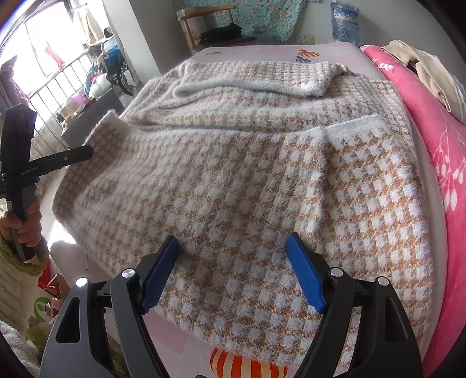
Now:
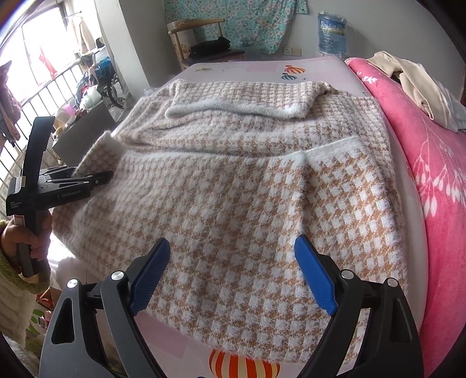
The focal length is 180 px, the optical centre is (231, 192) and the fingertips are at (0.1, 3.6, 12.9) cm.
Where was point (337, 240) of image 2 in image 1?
[360, 229]
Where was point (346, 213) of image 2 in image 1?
[369, 198]
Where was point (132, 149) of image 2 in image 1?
[138, 128]
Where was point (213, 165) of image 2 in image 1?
[223, 140]
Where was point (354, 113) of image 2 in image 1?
[373, 95]
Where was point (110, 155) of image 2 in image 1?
[114, 135]
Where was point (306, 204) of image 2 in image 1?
[327, 186]
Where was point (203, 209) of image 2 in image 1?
[211, 188]
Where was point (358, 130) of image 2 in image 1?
[379, 112]
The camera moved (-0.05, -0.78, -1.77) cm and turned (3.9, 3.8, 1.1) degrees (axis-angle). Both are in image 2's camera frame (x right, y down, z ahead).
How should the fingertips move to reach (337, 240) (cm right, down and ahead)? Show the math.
In image 1: (360, 229)
Lens distortion: too large to triangulate
Depth by eye ≈ 12.4 cm
Right of the camera ≈ 8.7 cm
Down from the camera ≈ 3.9 cm
Offset = (right, down, depth) - fingertips = (8.7, 3.9, 12.4) - (0.1, 3.6, 12.9) = (8.6, 0.3, -0.5) cm
Between the fingers? no
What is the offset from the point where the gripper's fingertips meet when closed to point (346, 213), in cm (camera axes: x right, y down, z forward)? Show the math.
In image 1: (369, 198)
Lens distortion: too large to triangulate
Depth by eye ≈ 13.0 cm
Right of the camera ≈ 9.9 cm
Down from the camera ≈ 1.8 cm
Offset = (right, down, depth) - fingertips = (9.9, 1.8, 13.0) - (0.1, 3.6, 12.9) = (9.8, -1.8, 0.1) cm
Between the fingers? no
